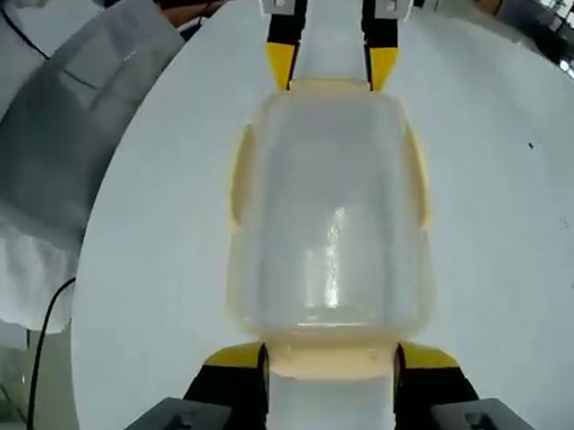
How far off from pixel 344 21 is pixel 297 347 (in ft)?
1.731

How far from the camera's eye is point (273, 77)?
0.311 m

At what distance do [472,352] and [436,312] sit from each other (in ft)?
0.179

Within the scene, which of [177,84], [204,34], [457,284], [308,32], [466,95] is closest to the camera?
[457,284]

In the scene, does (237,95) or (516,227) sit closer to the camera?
(516,227)

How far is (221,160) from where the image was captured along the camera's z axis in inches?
10.17

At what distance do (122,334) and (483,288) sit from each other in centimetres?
34.4

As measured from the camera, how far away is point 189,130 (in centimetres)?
28.3

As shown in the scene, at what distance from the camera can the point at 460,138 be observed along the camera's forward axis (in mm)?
248

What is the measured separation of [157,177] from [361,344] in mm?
257

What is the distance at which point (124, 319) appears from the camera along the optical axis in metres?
0.199

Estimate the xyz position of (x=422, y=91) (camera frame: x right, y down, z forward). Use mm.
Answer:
(174, -171, 284)

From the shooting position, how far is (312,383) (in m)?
0.166

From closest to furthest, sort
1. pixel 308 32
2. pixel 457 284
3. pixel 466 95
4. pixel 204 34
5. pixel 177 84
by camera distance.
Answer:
pixel 457 284 < pixel 466 95 < pixel 177 84 < pixel 308 32 < pixel 204 34

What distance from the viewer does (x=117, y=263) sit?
0.733 feet

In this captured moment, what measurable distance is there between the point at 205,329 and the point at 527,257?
32.4 cm

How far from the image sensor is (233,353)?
0.094 meters

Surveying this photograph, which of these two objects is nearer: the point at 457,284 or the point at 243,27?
the point at 457,284

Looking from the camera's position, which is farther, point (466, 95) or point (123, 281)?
point (466, 95)

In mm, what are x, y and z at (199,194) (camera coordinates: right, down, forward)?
(-87, -21, 244)

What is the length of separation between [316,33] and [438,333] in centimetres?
46.4

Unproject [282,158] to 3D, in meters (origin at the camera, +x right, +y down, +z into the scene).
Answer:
(-0.004, -0.043, 0.197)

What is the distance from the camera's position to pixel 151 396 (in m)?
0.168
